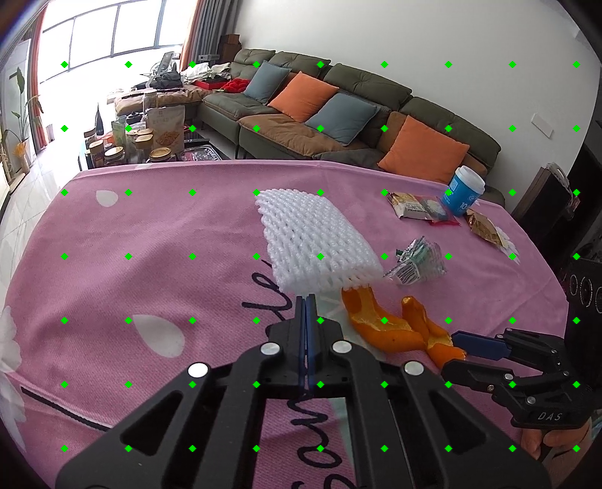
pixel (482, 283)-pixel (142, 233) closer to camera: Pixel (142, 233).
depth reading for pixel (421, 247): 17 cm.
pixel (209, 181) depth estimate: 22 cm.
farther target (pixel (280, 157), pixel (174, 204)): Pixel (280, 157).
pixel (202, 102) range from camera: 166 cm.
